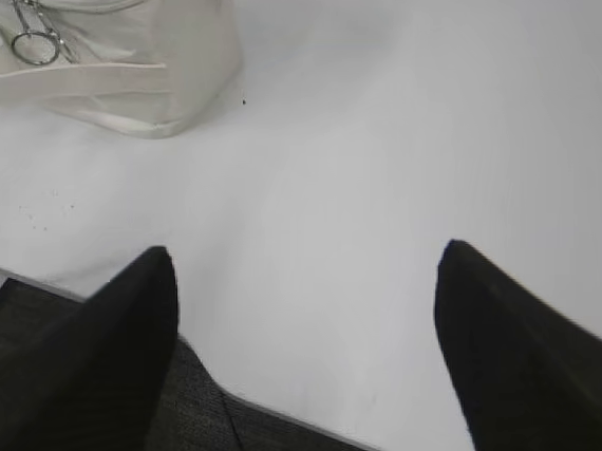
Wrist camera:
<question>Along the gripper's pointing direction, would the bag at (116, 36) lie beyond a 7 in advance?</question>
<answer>Yep</answer>
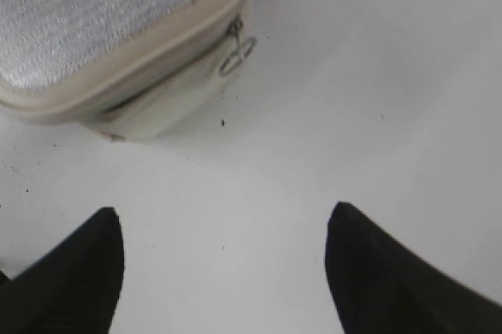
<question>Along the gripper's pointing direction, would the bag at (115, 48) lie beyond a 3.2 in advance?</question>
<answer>Yep</answer>
